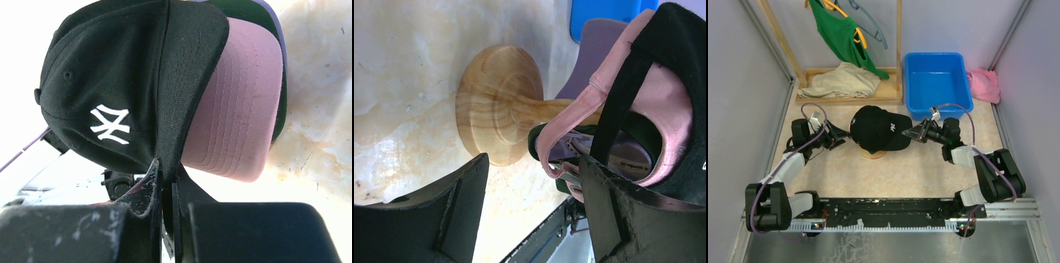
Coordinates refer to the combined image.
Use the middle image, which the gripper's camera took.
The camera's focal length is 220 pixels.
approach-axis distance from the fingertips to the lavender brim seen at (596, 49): 5.2 inches
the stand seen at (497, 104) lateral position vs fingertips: 1.6 inches left
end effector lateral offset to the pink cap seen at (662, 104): 3.2 inches right
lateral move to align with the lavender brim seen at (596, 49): 2.6 inches right
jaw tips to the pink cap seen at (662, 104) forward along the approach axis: 0.8 inches
